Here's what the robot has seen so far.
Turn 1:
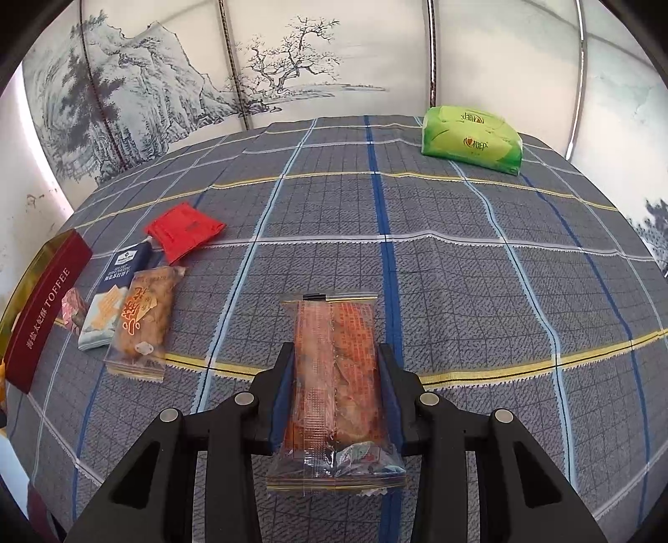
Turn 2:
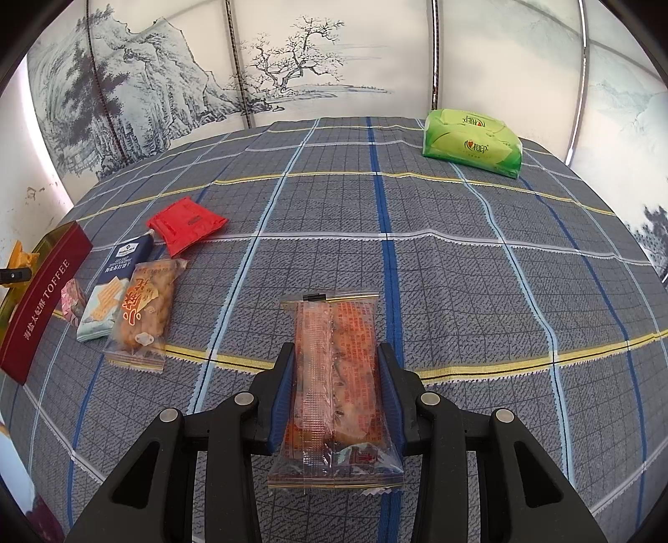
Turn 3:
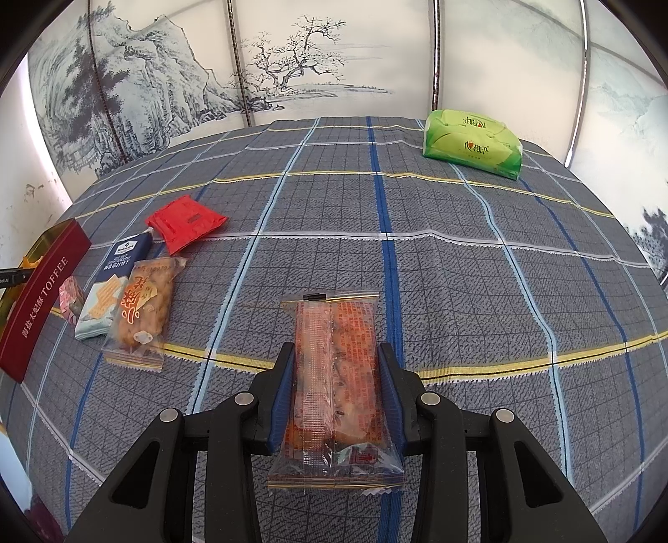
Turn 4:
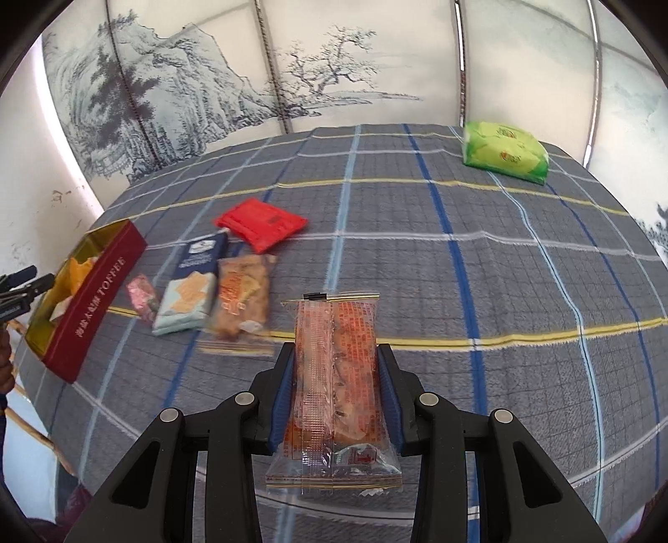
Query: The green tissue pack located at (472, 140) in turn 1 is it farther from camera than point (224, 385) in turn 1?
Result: yes
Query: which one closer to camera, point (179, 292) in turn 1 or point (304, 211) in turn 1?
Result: point (179, 292) in turn 1
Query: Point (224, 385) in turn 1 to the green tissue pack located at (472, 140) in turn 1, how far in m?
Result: approximately 0.34 meters
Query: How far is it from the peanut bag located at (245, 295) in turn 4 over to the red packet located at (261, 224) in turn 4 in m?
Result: approximately 0.10 meters
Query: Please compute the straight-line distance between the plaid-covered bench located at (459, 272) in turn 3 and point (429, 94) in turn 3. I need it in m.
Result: approximately 0.57 meters
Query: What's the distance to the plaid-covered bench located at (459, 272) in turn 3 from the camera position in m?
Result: approximately 0.16 meters
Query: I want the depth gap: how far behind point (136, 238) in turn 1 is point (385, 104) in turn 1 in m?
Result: approximately 0.27 meters
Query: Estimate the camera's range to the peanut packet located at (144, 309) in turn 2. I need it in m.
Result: approximately 0.14 meters
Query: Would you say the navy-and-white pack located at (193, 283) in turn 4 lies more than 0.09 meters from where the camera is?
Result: yes
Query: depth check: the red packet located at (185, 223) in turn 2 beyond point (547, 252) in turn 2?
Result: yes
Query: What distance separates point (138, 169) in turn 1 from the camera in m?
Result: approximately 0.49 meters
